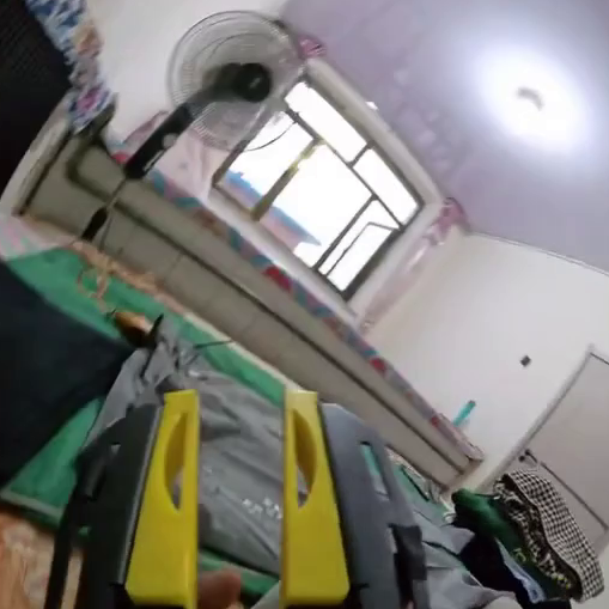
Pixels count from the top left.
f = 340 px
- Please tell me the depth of the spot at pixel [334, 335] as seen from the camera. Use centimeters. Round it. Write numbers in words.
- two hundred fifteen centimetres
- the depth at the spot at pixel [517, 205]? Use centimeters. Round it. Write numbers in words.
- four hundred twenty-nine centimetres
- Quick one: depth of the spot at pixel [382, 369]? Use centimeters. Round it. Write numbers in words.
- two hundred thirty-six centimetres
